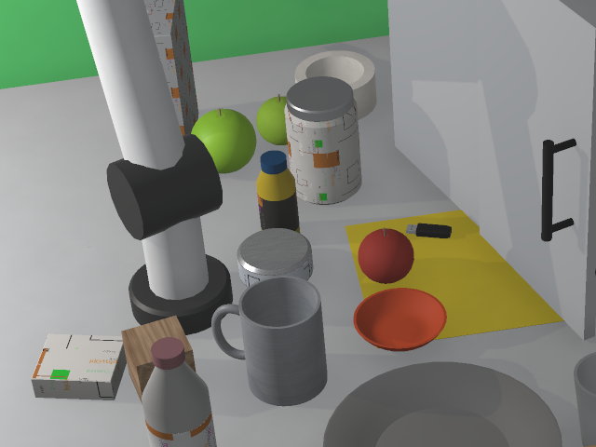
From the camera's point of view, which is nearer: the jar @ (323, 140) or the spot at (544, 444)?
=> the spot at (544, 444)
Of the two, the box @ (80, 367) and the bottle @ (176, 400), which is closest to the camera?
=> the bottle
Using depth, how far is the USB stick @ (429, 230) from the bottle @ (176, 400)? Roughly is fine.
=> 0.5 metres
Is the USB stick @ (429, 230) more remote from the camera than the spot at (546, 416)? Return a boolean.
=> true
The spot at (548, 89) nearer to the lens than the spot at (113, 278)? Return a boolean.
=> true
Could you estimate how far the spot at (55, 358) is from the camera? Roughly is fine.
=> 1.7 metres
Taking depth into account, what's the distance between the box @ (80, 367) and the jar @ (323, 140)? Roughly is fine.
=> 0.4 metres
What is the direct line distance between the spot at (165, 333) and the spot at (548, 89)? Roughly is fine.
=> 0.5 metres
